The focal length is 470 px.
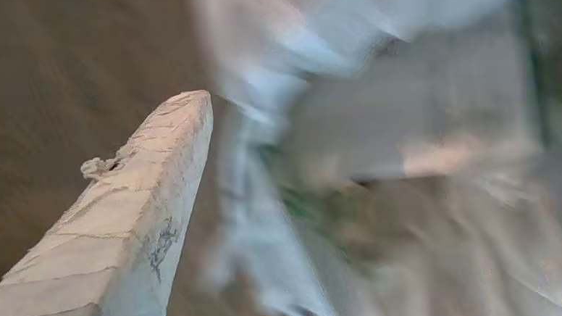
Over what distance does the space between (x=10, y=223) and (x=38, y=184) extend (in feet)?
0.191

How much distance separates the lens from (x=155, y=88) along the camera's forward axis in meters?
0.476

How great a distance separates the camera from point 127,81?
472 millimetres

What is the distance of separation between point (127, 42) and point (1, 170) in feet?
0.604

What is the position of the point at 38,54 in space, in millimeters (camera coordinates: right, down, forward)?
(-215, -94, 452)

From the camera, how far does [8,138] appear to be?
48.8 cm

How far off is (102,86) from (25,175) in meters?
0.125

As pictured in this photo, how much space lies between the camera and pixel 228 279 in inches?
23.54

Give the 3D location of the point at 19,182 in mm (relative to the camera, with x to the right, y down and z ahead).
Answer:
(-258, 23, 512)

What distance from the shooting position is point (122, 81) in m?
0.471

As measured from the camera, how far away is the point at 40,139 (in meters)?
0.491

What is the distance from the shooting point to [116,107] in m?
0.482

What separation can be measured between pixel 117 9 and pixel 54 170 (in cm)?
17.9

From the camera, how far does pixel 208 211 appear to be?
1.802 feet

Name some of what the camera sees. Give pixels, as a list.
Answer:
- trash bag [439,180]
